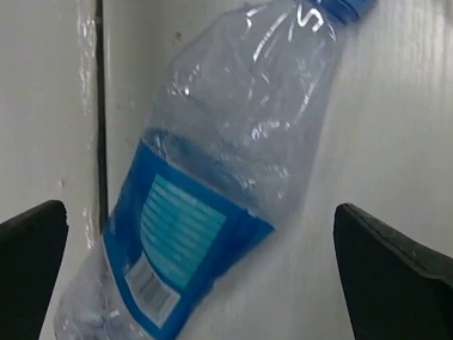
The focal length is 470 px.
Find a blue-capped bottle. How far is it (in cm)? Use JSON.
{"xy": [218, 178], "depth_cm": 19.7}
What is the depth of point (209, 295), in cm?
24.7
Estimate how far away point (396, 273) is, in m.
0.10
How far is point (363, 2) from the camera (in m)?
0.19
